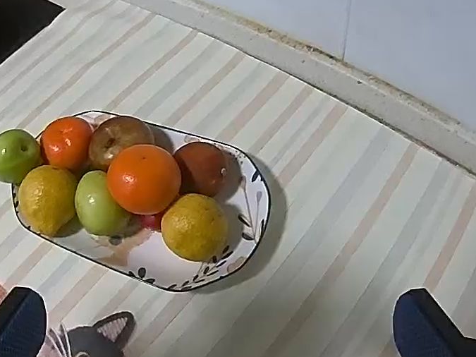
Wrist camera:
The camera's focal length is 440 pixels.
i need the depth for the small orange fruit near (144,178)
About 35.7 centimeters

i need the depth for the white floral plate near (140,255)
About 40.1 centimeters

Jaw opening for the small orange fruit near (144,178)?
About 6.3 centimeters

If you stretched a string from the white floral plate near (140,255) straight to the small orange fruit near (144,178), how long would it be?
About 8.6 centimeters

